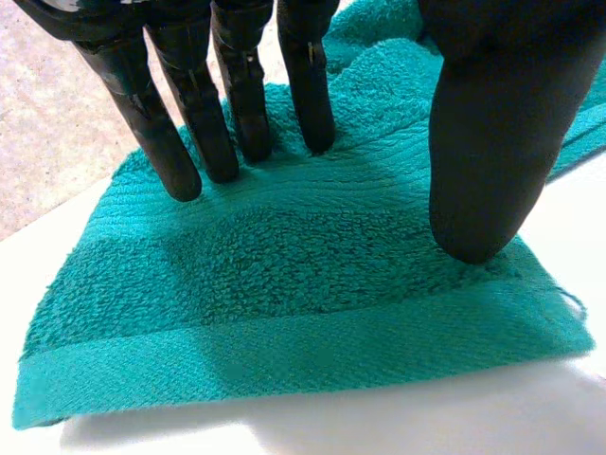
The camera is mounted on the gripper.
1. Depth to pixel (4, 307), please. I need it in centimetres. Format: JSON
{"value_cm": 27.5}
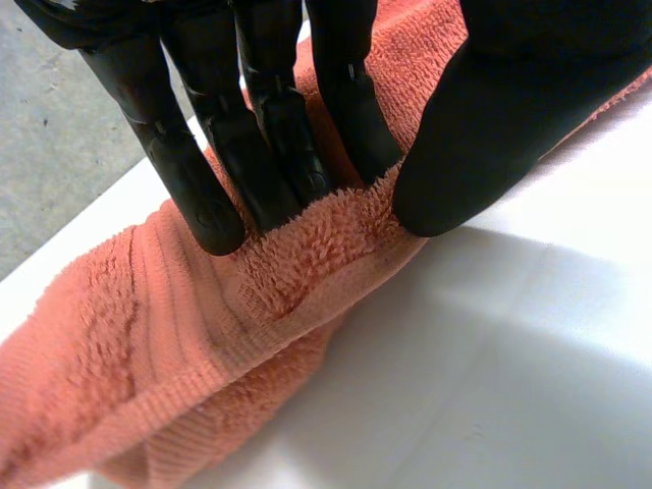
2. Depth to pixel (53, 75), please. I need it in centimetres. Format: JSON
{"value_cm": 46.4}
